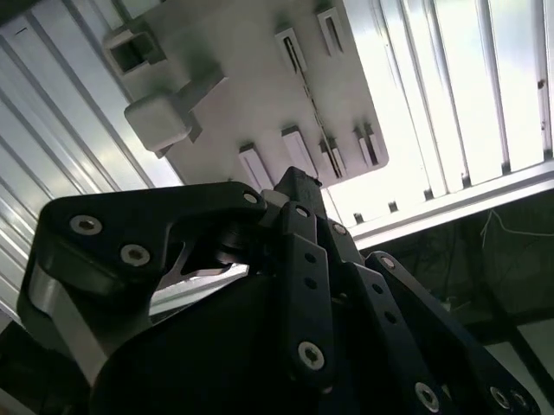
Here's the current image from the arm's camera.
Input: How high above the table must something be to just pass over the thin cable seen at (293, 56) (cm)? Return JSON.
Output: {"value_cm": 2.7}
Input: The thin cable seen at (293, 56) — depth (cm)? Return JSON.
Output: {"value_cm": 28.3}
